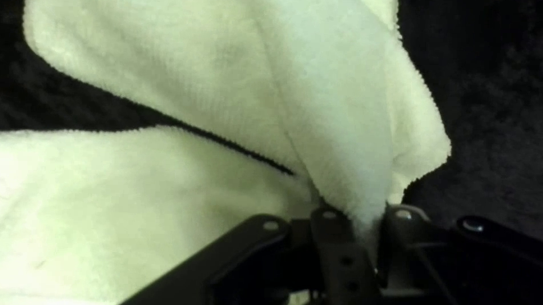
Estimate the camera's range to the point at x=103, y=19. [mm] About 141 mm from the camera.
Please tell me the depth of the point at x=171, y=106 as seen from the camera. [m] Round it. That's 0.16 m.
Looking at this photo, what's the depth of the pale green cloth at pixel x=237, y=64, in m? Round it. Around 0.14 m.
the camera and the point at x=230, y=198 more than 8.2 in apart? No
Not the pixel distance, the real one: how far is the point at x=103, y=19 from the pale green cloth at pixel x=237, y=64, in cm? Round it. Around 5 cm, point to point.
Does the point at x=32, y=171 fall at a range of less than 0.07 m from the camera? No
